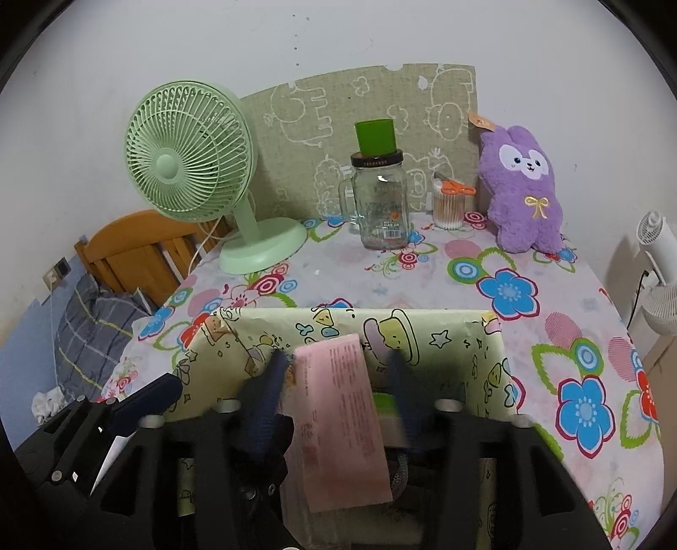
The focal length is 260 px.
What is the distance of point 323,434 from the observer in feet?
0.339

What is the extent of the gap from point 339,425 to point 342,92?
0.464 metres

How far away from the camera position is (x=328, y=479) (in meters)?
0.092

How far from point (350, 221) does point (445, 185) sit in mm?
191

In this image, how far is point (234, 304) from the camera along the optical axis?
0.344 m

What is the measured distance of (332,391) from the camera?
114 millimetres

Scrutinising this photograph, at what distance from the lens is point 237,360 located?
0.618 ft

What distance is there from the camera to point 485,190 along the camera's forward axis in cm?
40.2

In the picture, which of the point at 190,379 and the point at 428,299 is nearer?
the point at 190,379

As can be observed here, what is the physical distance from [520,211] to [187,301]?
0.524 m

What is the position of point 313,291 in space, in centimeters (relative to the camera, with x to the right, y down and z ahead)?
(-2.9, 0.2, 33.5)

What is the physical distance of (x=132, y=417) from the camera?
88 millimetres

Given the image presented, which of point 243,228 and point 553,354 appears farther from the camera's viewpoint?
point 243,228

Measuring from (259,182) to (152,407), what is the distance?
487 millimetres

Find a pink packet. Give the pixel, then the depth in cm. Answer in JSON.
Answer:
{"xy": [343, 423], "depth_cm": 10.5}

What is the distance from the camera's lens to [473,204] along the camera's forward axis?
42.7cm

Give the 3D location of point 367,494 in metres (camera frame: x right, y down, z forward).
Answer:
(0.013, 0.088, 0.086)

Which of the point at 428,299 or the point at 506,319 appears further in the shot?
the point at 428,299
